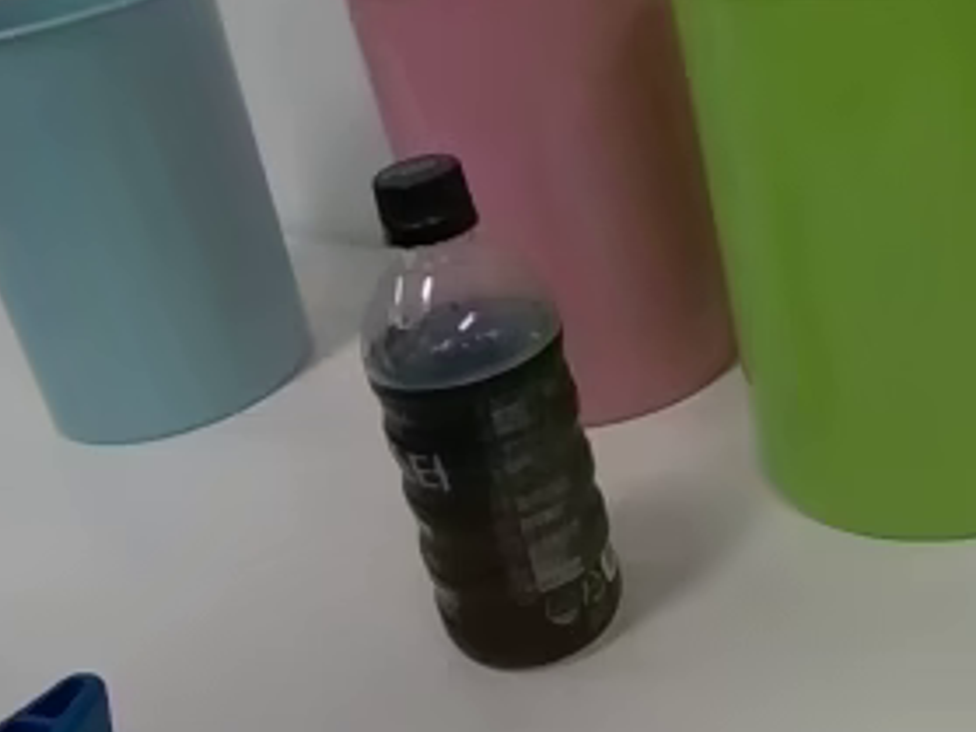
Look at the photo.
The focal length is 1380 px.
Name the smaller of the two real objects: the bottle seen at (x=474, y=383) or the light blue bin seen at (x=113, y=173).
Options: the bottle | the light blue bin
Answer: the bottle
To reach the lime green bin seen at (x=907, y=148), does the light blue bin seen at (x=113, y=173) need to go left or right, judging by the image?
Options: right | left
Answer: right
to bring the bottle seen at (x=474, y=383) to the light blue bin seen at (x=113, y=173), closer to camera or farther from camera?
Options: closer | farther
Answer: farther
which direction does the bottle seen at (x=474, y=383) need to be dragged to reach the light blue bin seen at (x=113, y=173), right or left?
Options: right | left
Answer: left
The light blue bin seen at (x=113, y=173) is fixed in place. Closer to the camera or farther from it: which way does the lime green bin seen at (x=907, y=148) have to go to reach it?
Options: closer | farther
Answer: farther
quick one: in the image, would the bottle seen at (x=474, y=383) go down or up to get to the lime green bin seen at (x=907, y=148)?
Options: up | down
Answer: up
Keeping the lime green bin seen at (x=907, y=148) where it is, which way must the pink bin seen at (x=557, y=64) be moved to reach it, right or left?
Options: left | right
Answer: right
